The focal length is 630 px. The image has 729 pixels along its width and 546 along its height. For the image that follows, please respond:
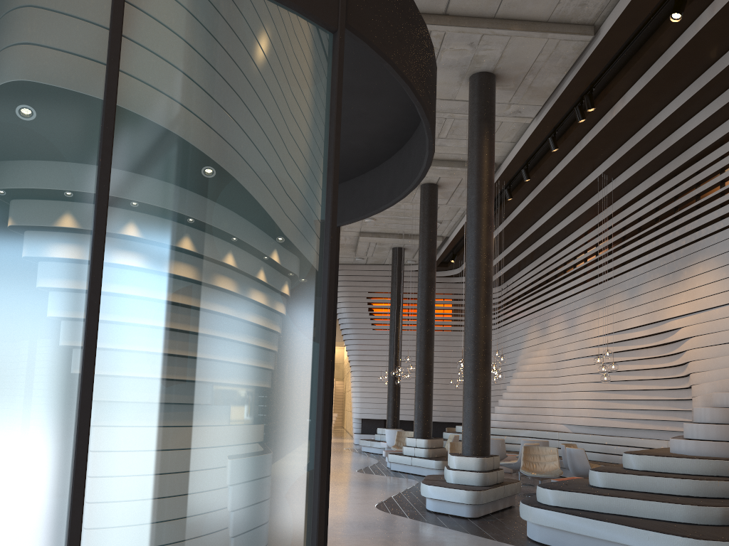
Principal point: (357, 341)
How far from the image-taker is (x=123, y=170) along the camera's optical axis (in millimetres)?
1452

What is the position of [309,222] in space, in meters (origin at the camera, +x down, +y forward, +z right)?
(-0.33, 1.74, -0.13)

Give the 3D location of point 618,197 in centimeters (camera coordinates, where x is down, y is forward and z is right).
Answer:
(-271, 1182, 492)

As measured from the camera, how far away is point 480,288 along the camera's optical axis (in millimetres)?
8418

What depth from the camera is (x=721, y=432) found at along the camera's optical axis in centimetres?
666

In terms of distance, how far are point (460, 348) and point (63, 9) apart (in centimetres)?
1989

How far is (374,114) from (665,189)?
29.5 feet

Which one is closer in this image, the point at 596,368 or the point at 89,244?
the point at 89,244

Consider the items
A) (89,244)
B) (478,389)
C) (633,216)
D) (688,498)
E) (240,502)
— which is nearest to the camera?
(89,244)

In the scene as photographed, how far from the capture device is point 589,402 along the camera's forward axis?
13.0 metres

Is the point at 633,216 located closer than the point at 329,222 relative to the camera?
No

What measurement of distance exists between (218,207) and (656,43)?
822 centimetres

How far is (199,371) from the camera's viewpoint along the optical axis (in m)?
1.51

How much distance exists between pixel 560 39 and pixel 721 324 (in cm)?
441

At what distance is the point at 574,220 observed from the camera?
1330cm

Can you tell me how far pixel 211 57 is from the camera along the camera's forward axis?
1581 mm

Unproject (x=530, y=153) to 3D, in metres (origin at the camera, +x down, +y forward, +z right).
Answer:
(-3.37, 11.31, 3.12)

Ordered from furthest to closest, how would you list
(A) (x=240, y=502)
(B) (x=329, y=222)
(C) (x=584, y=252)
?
(C) (x=584, y=252) > (B) (x=329, y=222) > (A) (x=240, y=502)

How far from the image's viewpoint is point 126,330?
143 centimetres

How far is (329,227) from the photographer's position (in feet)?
5.81

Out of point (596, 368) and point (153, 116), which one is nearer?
point (153, 116)

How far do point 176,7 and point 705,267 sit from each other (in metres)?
9.33

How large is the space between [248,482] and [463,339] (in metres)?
19.7
